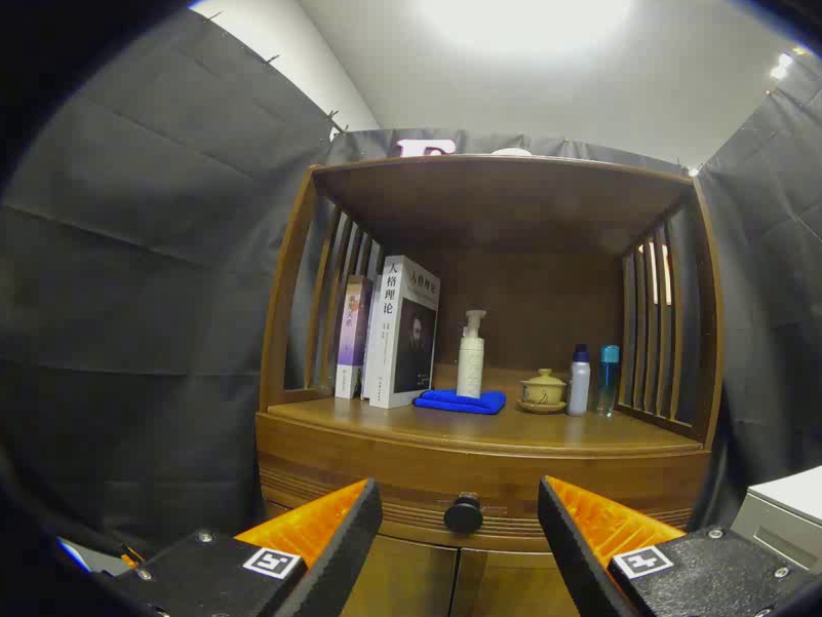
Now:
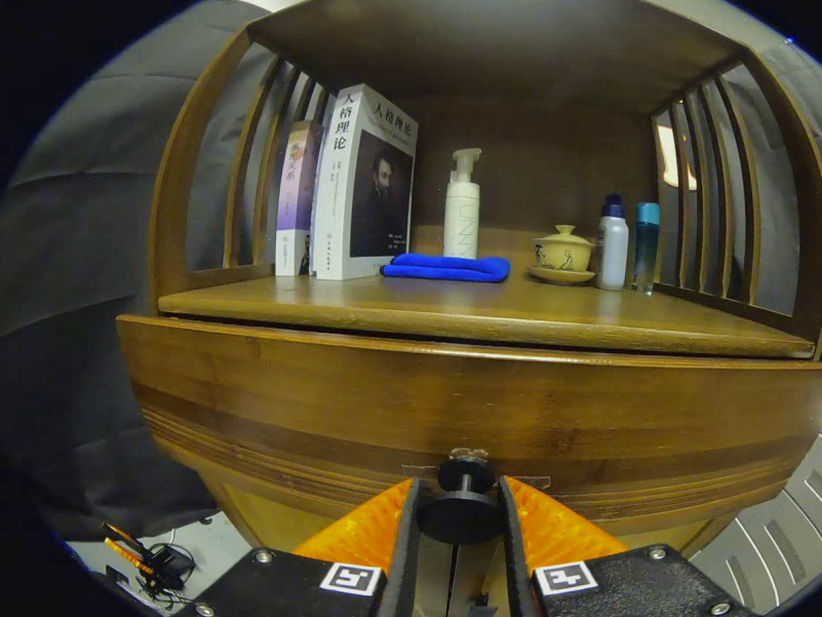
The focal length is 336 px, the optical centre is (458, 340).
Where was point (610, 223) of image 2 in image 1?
[577, 367]
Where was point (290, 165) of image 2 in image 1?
[349, 314]
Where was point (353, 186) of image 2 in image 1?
[397, 343]
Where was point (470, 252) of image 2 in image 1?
[476, 391]
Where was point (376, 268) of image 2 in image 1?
[409, 400]
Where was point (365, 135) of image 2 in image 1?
[405, 301]
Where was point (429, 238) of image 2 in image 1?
[446, 376]
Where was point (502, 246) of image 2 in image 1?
[499, 382]
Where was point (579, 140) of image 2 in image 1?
[562, 290]
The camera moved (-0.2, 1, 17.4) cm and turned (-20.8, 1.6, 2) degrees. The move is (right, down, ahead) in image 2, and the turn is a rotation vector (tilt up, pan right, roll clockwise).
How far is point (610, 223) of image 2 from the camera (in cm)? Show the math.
Match in image 1: (577, 367)
Lens distortion: too large to triangulate
Depth by eye: about 35.8 cm
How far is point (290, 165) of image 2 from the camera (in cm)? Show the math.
Match in image 1: (349, 314)
Lens distortion: too large to triangulate
Depth by eye: about 31.8 cm
